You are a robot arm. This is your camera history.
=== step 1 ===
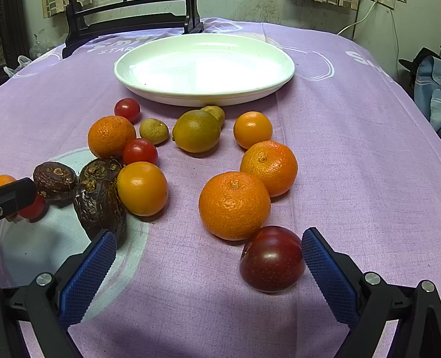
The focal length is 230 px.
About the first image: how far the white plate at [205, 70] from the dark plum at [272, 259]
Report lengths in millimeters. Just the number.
290
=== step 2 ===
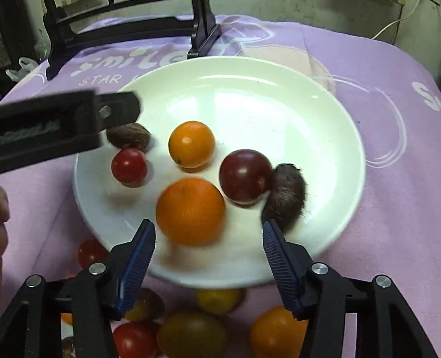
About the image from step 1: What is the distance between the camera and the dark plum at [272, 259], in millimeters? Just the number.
112
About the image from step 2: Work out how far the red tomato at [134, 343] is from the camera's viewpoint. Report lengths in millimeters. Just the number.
104
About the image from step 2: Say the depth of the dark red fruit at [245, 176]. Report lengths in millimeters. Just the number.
148
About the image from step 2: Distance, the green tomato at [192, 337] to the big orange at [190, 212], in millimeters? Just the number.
73
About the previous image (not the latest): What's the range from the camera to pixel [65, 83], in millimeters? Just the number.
314
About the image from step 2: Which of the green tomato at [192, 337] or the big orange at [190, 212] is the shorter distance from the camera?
green tomato
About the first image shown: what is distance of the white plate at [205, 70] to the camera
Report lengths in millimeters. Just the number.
315
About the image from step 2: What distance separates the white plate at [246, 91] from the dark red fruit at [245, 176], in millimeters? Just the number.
141
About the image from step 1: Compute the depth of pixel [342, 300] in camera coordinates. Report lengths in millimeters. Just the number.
68
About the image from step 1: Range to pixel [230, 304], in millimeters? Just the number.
123
